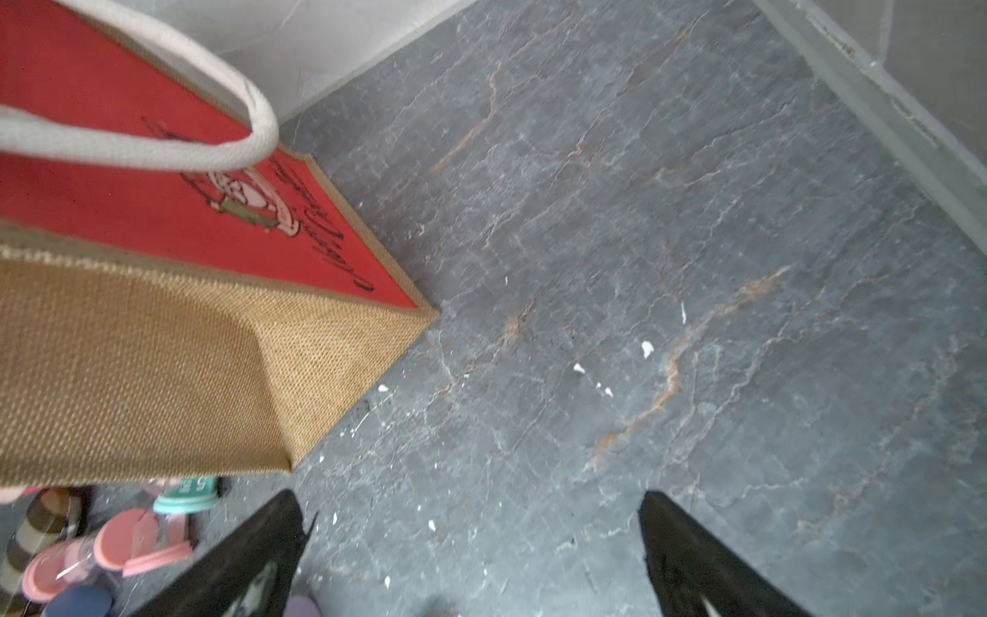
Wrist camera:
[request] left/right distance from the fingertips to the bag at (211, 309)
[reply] Probably 17.0 centimeters left.
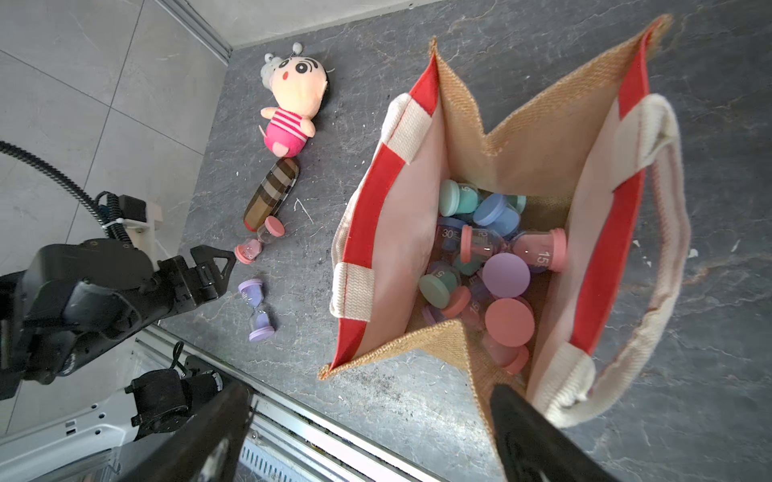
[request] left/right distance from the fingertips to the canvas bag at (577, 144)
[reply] Probably 16.6 centimeters right.
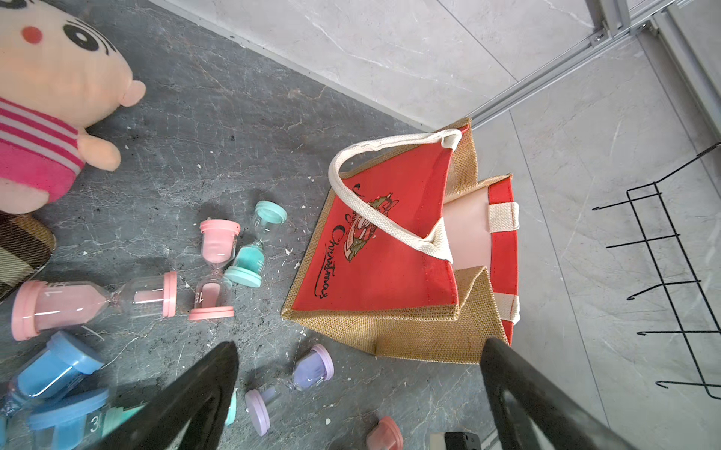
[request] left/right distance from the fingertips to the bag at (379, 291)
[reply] Probably 2.0 centimeters right.
